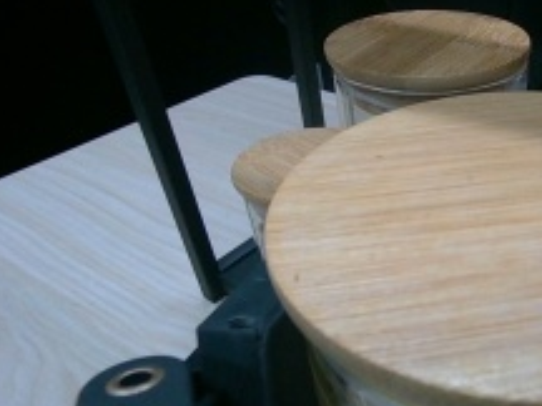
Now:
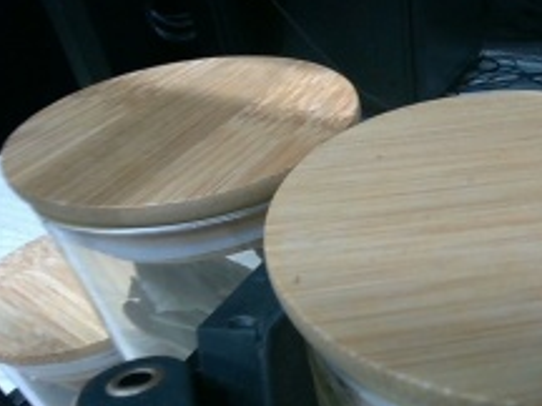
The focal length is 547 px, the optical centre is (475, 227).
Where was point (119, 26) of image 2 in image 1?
[249, 11]
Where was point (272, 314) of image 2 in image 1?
on the gripper
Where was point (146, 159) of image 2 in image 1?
[408, 54]
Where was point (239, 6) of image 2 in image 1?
out of view
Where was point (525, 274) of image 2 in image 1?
moved
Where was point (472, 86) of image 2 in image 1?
out of view
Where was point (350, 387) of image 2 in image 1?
on the gripper
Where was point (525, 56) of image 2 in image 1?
out of view
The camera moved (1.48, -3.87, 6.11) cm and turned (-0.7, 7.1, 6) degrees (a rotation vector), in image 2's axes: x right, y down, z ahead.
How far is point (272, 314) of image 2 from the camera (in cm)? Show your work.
In image 1: it moves with the camera, so can't triangulate
Depth ≈ 7.0 cm
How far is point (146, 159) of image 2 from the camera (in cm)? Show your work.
In image 1: (408, 54)
Lens distortion: small
Without the rotation = (408, 54) rotated by (0.7, -7.1, -6) degrees = (319, 54)
Disparity in x = 319 - 146 = 173 px
Pixels from centre = 319 - 475 = -156 px
Depth = (focal length · move right - pixels from centre · move ahead) / disparity = (547 · 1.48 - (-156) · 6.11) / 173 = (809.56 - (-953.16)) / 173 = 1762.72 / 173 = 10.2 cm
